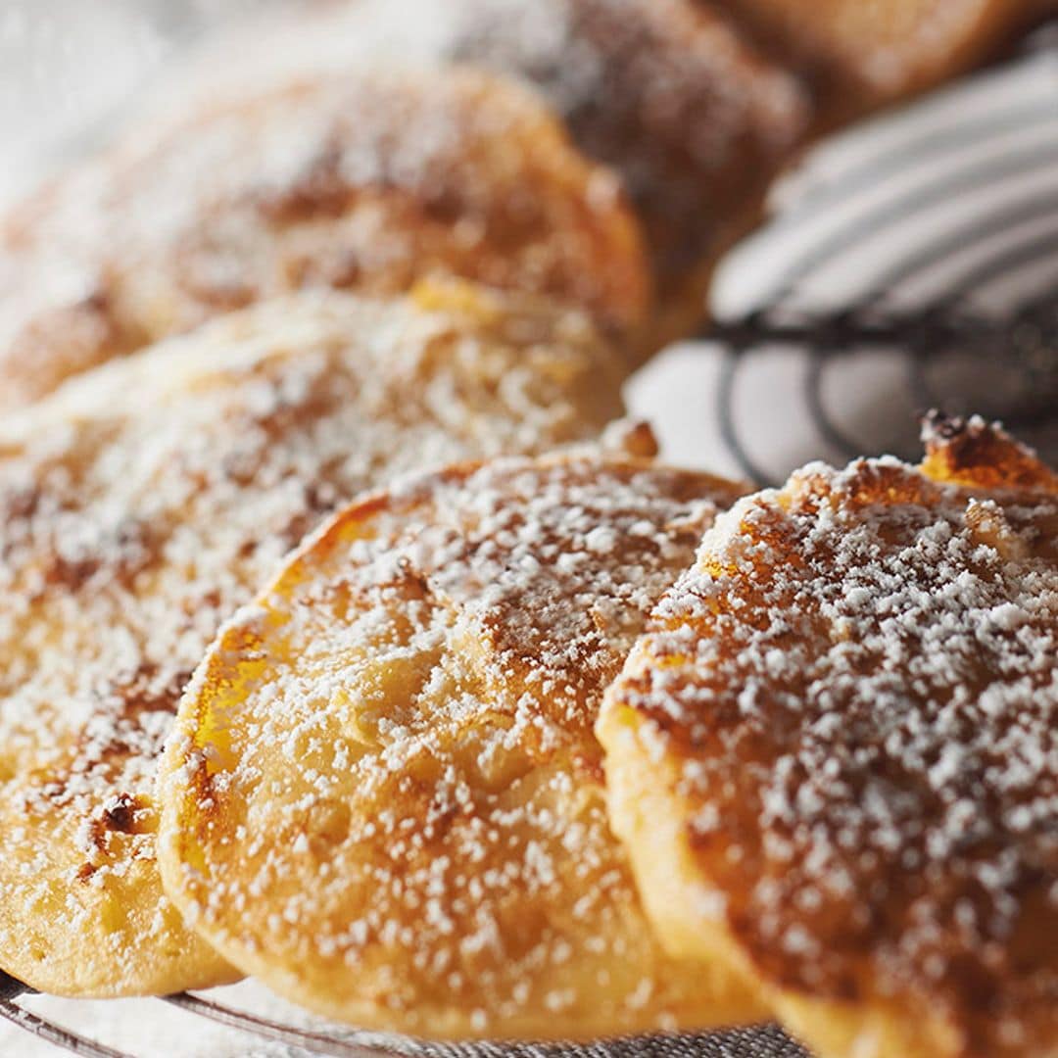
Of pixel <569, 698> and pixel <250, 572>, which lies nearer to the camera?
Pixel <569, 698>.
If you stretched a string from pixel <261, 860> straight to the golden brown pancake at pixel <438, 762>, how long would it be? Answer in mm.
23 millimeters.
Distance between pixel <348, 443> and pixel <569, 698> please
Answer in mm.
79 millimeters.
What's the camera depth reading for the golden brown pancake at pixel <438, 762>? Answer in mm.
230 millimeters.
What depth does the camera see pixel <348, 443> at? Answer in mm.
295 millimeters.
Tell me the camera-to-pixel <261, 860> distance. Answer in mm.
226 millimeters.
